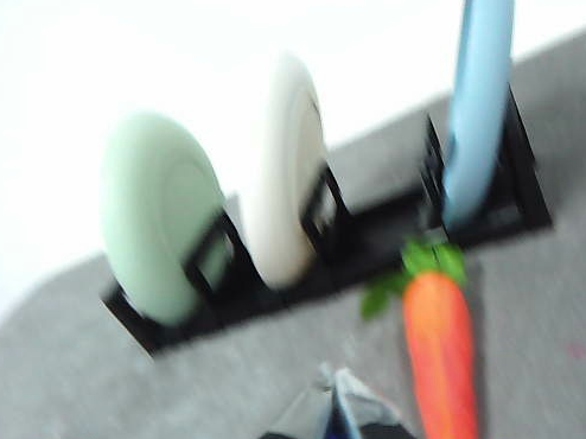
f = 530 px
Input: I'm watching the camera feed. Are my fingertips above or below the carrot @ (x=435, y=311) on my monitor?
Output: Below.
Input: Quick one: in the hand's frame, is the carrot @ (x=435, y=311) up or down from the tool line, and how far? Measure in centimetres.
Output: 6.4cm down.
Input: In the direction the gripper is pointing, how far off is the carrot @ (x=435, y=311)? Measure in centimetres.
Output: 18.1cm.
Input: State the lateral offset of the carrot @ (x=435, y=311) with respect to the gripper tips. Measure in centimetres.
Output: 6.2cm right.
